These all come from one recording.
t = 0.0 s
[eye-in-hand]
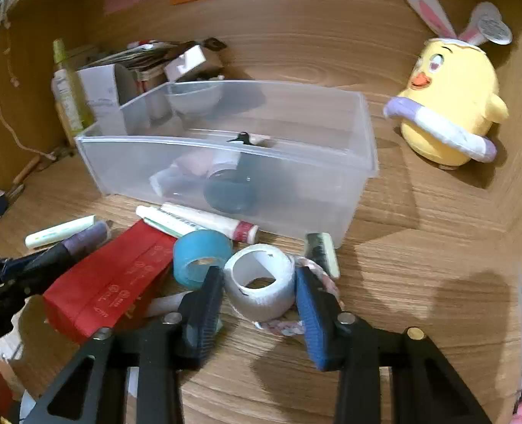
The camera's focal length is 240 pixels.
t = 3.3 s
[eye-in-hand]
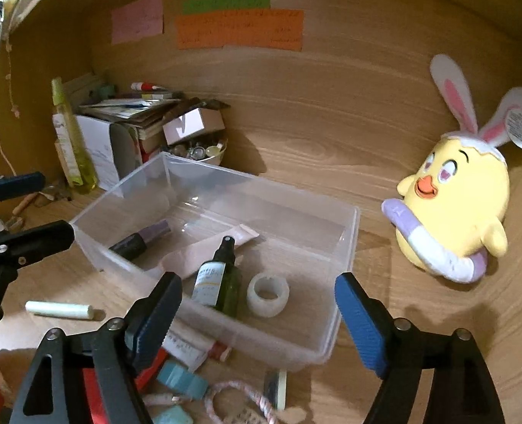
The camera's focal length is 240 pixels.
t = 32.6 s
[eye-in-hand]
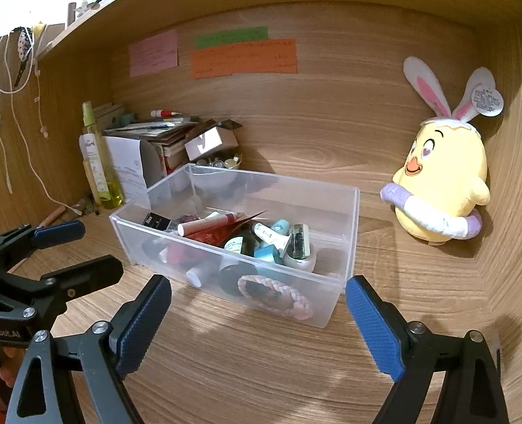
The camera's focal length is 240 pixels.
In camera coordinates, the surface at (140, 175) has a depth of 358 mm.
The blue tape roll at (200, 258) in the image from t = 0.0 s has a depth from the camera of 126 mm.
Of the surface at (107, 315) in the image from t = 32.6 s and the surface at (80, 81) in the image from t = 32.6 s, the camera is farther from the surface at (80, 81) in the image from t = 32.6 s.
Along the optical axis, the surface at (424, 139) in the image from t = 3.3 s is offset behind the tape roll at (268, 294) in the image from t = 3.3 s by 57 mm.
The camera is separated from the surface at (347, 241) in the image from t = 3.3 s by 204 mm.
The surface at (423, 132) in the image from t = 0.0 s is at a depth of 206 mm.
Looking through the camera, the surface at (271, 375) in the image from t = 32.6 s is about 160 mm away.
